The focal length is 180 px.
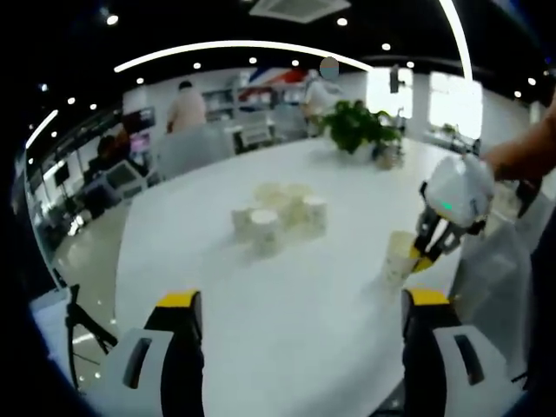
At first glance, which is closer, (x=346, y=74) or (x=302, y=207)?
(x=302, y=207)

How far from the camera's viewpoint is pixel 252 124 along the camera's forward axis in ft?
8.686

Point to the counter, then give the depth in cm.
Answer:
(261, 313), 26.7 cm

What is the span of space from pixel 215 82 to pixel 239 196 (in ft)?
16.505

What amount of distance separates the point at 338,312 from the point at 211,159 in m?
1.084

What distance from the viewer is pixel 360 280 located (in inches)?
12.27

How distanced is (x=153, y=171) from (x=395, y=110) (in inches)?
229.60

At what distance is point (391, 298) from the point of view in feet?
0.881

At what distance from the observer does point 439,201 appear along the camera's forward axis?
0.149 m

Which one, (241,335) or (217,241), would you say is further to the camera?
(217,241)

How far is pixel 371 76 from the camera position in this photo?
4.288 m

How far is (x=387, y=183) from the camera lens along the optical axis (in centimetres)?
65.4

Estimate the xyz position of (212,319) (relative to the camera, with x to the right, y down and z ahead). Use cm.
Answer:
(-14.3, 17.7, 25.1)

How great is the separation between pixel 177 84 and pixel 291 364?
5.457m

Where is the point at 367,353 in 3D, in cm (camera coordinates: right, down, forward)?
(10.1, 20.0, 19.5)

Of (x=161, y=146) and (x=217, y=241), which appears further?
(x=161, y=146)

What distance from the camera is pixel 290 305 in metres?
0.279

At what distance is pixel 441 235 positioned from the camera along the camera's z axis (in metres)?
0.200
